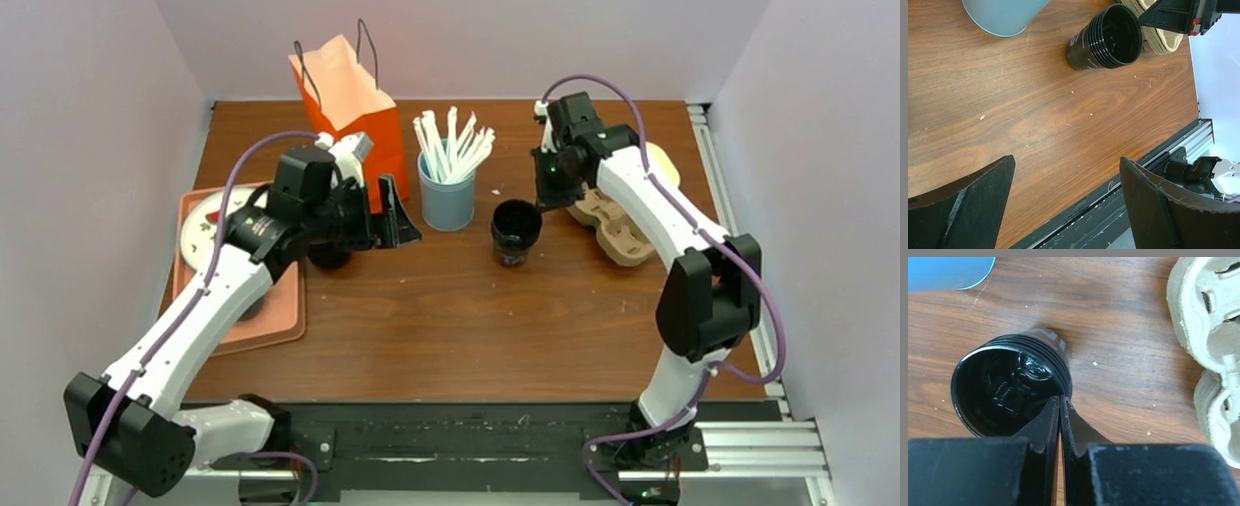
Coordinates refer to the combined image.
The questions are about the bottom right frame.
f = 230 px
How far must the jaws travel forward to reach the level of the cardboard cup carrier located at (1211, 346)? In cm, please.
approx. 5.5 cm

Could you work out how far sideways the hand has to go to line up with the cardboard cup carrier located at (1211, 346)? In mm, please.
right by 128 mm

